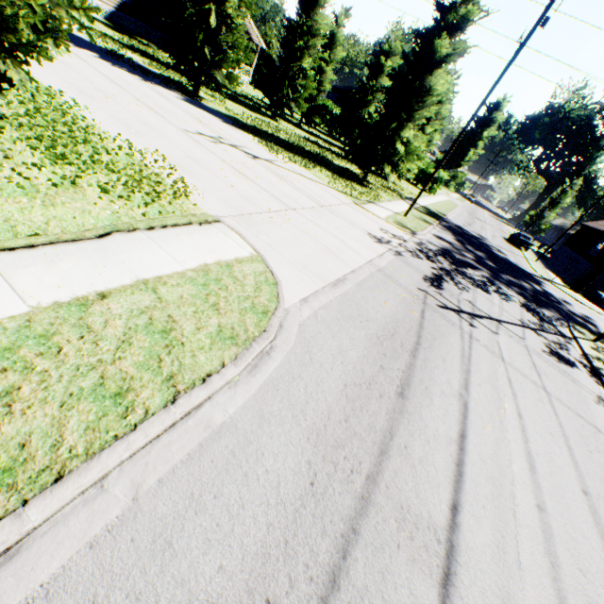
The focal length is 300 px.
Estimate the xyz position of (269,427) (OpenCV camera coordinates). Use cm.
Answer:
(-42, 160, 386)

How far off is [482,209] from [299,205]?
7232 centimetres

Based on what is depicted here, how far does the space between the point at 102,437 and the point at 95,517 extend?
2.12 feet

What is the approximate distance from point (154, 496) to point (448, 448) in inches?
174

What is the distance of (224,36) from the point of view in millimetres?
16188

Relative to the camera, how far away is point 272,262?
6992 millimetres

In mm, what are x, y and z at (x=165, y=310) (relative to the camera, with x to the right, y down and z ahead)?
(-1988, 131, 4402)

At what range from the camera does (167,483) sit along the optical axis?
115 inches

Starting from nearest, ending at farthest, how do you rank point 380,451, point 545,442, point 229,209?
point 380,451 → point 545,442 → point 229,209

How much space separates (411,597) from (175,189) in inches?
339

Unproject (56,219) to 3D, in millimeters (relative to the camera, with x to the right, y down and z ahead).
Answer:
(-4061, -1364, 4988)

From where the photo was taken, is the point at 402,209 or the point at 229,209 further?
the point at 402,209

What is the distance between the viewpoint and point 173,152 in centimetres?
968

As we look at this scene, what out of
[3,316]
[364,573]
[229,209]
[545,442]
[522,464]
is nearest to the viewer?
[364,573]

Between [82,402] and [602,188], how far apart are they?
374 ft

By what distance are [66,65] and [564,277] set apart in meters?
49.0

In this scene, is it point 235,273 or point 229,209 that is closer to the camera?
point 235,273

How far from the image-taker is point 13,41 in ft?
17.4

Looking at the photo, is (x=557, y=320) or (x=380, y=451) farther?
(x=557, y=320)

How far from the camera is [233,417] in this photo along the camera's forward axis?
375 cm

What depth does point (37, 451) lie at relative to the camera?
2.59 meters

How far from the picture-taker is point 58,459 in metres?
2.61

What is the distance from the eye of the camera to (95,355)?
11.3 feet
